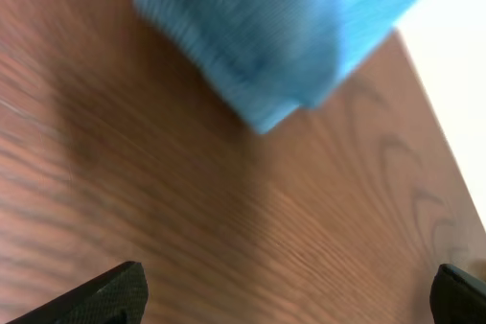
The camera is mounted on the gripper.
Required end-effector translation to the cloth at (276, 47)? Reply in plain English.
0.005 m left, 0.057 m up and 0.110 m forward, relative to the hand.
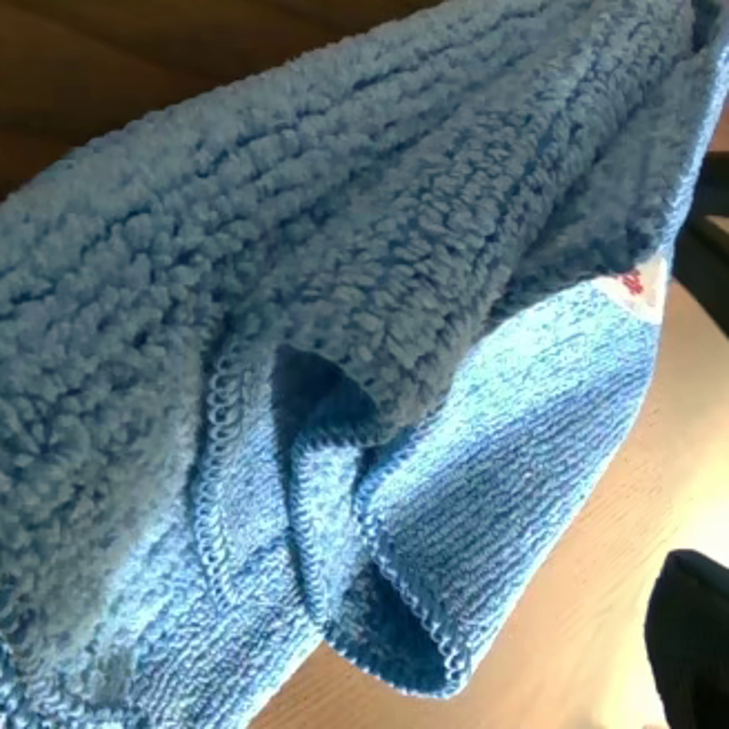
Required end-effector translation to the cloth at (221, 405)? Reply in plain English.
0.008 m left, 0.034 m up and 0.009 m back, relative to the hand.
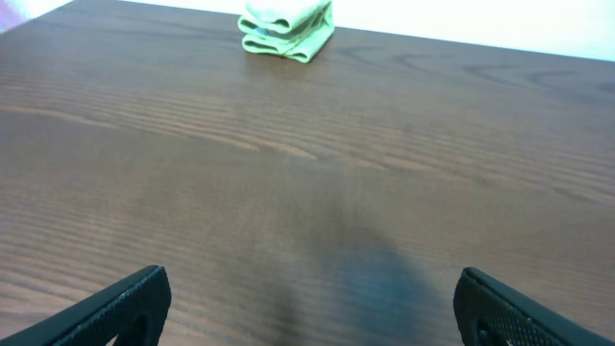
Required end-effector translation to the cloth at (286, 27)? Reply in plain English.
0.033 m left, 0.064 m up and 0.407 m forward, relative to the hand.
